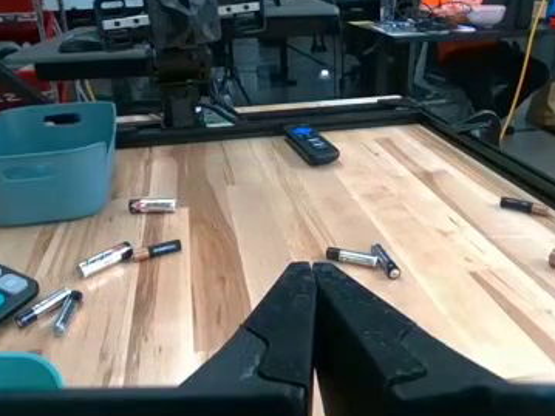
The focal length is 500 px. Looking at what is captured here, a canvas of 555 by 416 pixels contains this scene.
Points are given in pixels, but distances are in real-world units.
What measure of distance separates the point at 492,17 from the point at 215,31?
2.31m

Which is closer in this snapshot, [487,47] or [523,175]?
[523,175]

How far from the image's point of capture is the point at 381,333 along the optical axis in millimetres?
73

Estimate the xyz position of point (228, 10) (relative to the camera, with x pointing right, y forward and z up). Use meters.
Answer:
(-0.056, 0.557, 0.222)

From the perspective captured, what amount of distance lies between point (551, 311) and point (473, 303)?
5.3cm

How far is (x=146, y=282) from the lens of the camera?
1.359ft

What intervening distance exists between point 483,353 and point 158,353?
0.21 metres

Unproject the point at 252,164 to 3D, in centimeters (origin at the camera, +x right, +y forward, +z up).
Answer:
(-3.2, 65.2, 5.6)

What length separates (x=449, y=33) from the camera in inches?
89.63

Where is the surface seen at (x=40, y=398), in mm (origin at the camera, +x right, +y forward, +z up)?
(-16, 34, -13)

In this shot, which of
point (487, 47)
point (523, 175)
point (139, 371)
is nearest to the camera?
point (139, 371)

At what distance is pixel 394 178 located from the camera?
0.60m

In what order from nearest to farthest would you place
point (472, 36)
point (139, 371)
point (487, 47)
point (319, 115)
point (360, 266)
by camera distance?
point (139, 371), point (360, 266), point (319, 115), point (472, 36), point (487, 47)

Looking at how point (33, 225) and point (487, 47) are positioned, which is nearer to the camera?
point (33, 225)

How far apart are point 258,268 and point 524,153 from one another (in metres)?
3.06

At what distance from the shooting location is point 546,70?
9.186ft

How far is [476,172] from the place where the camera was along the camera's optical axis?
1.984 ft

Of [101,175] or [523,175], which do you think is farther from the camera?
[523,175]

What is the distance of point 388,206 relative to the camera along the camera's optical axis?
53.0 centimetres

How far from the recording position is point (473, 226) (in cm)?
48.5

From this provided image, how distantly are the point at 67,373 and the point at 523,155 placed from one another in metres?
3.19

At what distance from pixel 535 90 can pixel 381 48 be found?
1.10 meters

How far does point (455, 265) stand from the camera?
0.42 m
